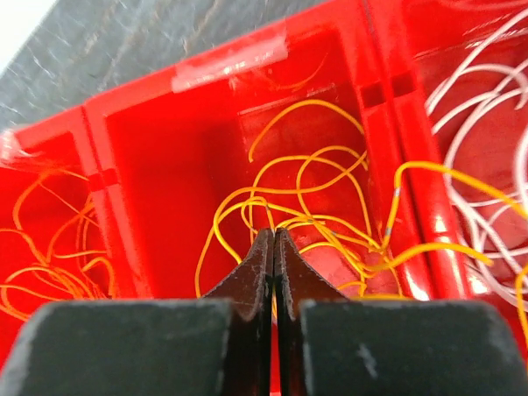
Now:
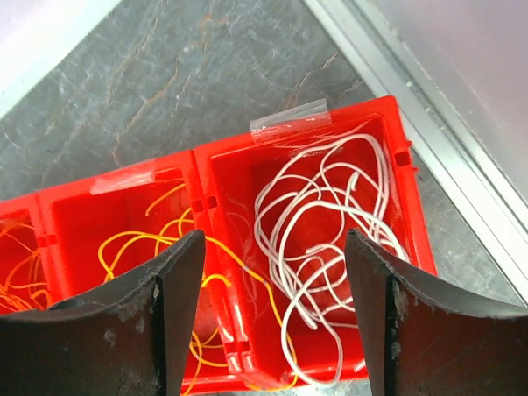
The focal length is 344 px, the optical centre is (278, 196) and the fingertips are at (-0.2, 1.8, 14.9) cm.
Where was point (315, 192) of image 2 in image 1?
[517, 94]
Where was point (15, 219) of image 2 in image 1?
[52, 161]
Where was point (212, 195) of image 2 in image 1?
[402, 72]
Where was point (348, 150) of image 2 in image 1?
out of view
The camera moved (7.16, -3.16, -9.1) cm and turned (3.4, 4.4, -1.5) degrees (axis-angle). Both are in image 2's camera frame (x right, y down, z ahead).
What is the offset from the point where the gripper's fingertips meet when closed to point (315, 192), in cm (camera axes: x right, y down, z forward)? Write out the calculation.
Same point in image 1: (517, 94)
Lens distortion: small
With the camera's turn undone = (517, 94) rotated by (-3.4, -4.4, 1.5) degrees = (479, 126)
Disparity in x = 479 - 315 = 164 px
Pixels from centre = 479 - 278 = 201 px
Depth = (focal length * move right - pixels from centre * move ahead) / disparity = (344 * 7.16 - 201 * (-9.1)) / 164 = (2463.04 - (-1829.1)) / 164 = 4292.14 / 164 = 26.2 cm
Right of the camera = (x - centre x) * depth / focal length = (315 - 278) * 26.2 / 344 = 2.8 cm
Down from the camera = (y - centre y) * depth / focal length = (192 - 196) * 26.2 / 344 = -0.3 cm
Offset = (right, down, depth) - fingertips = (2.8, -0.3, 26.2) - (-0.2, 1.8, 14.9) = (3.0, -2.1, 11.3) cm
Between the fingers? no
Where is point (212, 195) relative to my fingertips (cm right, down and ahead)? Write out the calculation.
Same point in image 1: (402, 72)
Lens distortion: small
With the camera's turn undone = (402, 72) rotated by (-3.4, -4.4, 1.5) degrees = (374, 100)
Disparity in x = 374 - 212 = 162 px
Pixels from centre = 374 - 278 = 96 px
Depth = (focal length * move right - pixels from centre * move ahead) / disparity = (344 * 7.16 - 96 * (-9.1)) / 162 = (2463.04 - (-873.6)) / 162 = 3336.64 / 162 = 20.6 cm
Right of the camera = (x - centre x) * depth / focal length = (212 - 278) * 20.6 / 344 = -4.0 cm
Down from the camera = (y - centre y) * depth / focal length = (195 - 196) * 20.6 / 344 = -0.1 cm
Offset = (right, down, depth) - fingertips = (-4.0, -0.1, 20.6) - (-0.2, 1.8, 14.9) = (-3.8, -1.9, 5.7) cm
Between the fingers? no
